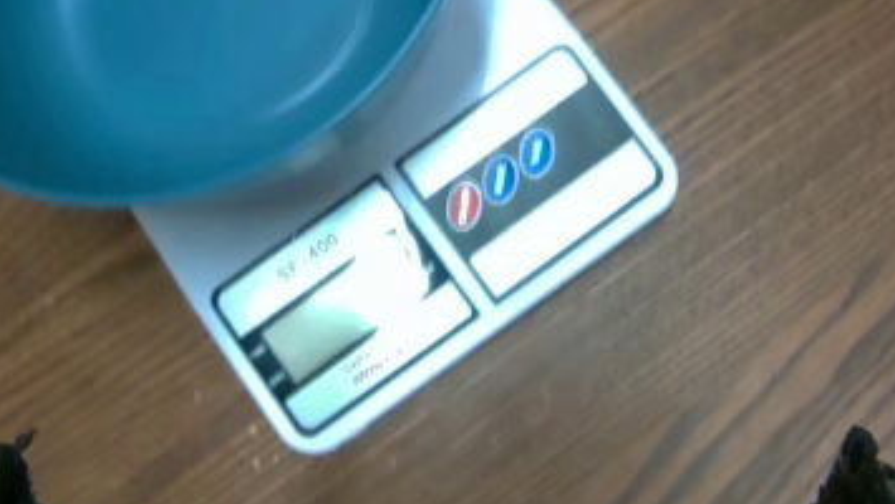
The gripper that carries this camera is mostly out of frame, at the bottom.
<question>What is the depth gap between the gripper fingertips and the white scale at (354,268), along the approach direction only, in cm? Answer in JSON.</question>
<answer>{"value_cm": 15.4}</answer>
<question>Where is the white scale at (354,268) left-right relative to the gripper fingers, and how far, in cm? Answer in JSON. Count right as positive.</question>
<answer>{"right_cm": -2.7}</answer>
